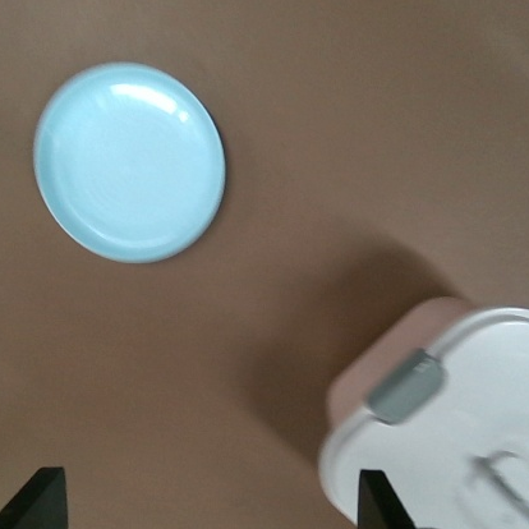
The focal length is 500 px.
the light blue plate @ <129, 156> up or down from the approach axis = up
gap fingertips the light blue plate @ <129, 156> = 407 mm
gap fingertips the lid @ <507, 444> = 344 mm
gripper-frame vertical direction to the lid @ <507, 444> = down
